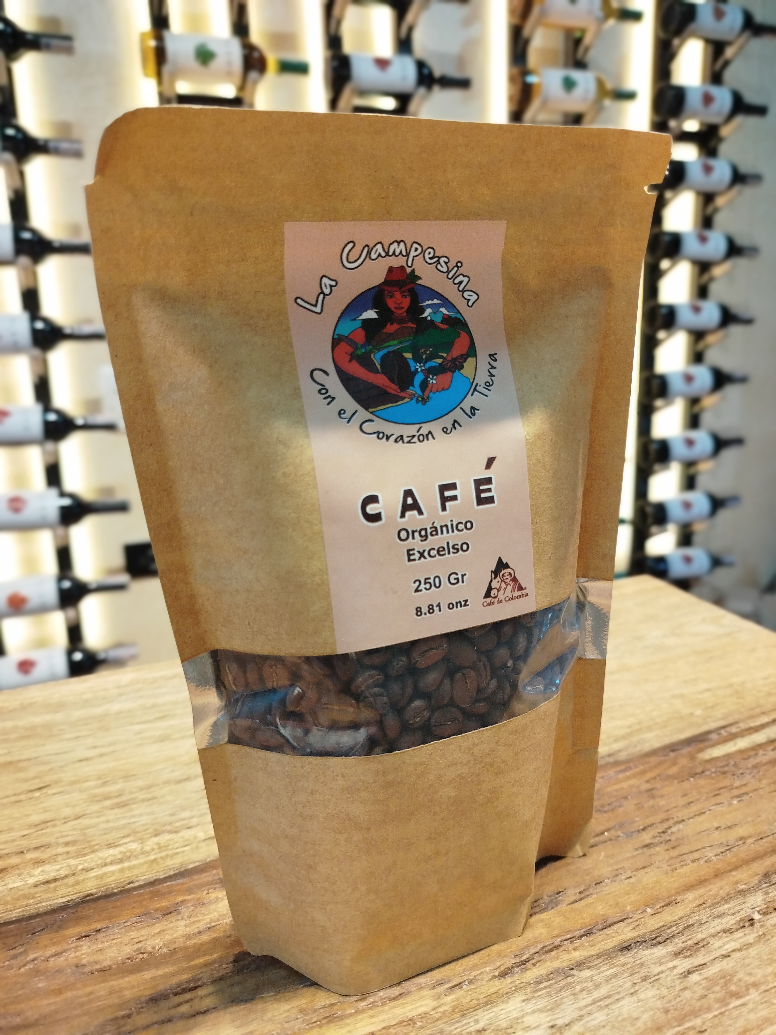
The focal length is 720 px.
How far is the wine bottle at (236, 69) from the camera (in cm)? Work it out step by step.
Endpoints: (141, 59), (308, 70)
Actual size: about 31.3 cm
Size in the image = sqrt((308 - 141)^2 + (70 - 59)^2) = 167 px
Depth = focal length * actual size / size in the image = 720 * 31.3 / 167 = 134.9 cm
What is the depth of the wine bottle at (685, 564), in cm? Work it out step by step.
Endpoints: (646, 567), (733, 559)
Actual size: about 23.9 cm
Size in the image = sqrt((733 - 646)^2 + (567 - 559)^2) = 87 px
Depth = focal length * actual size / size in the image = 720 * 23.9 / 87 = 197.8 cm
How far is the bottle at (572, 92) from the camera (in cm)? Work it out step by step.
Endpoints: (534, 92), (635, 97)
Actual size: about 22.5 cm
Size in the image = sqrt((635 - 534)^2 + (97 - 92)^2) = 101 px
Depth = focal length * actual size / size in the image = 720 * 22.5 / 101 = 160.4 cm
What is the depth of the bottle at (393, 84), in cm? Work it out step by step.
Endpoints: (331, 82), (471, 82)
Actual size: about 28.5 cm
Size in the image = 471 - 331 = 140 px
Depth = focal length * actual size / size in the image = 720 * 28.5 / 140 = 146.6 cm
